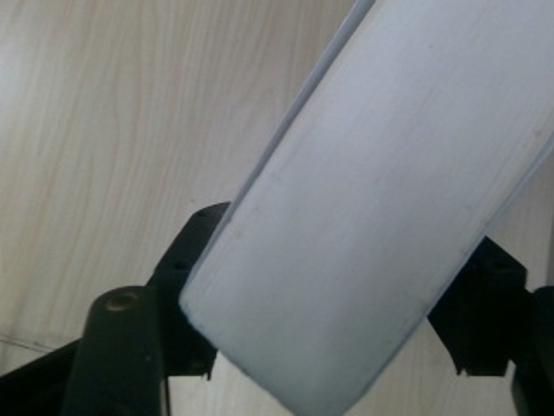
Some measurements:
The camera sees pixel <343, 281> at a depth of 7 cm.
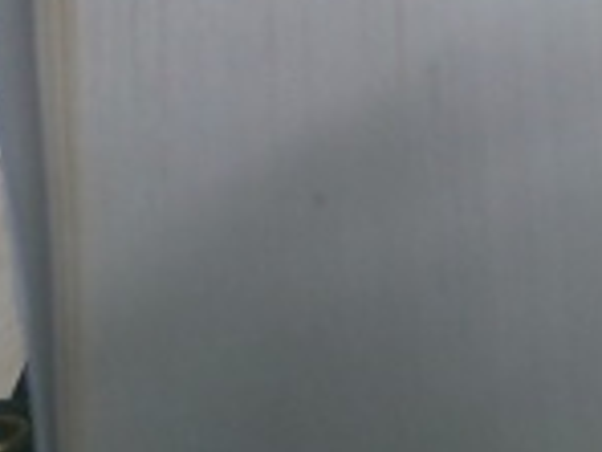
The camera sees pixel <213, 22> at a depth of 6 cm.
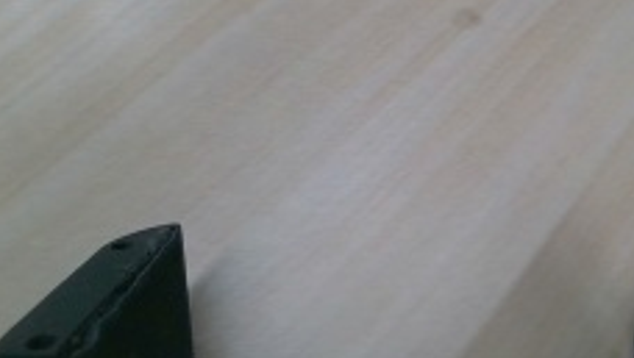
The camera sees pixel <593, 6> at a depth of 14 cm.
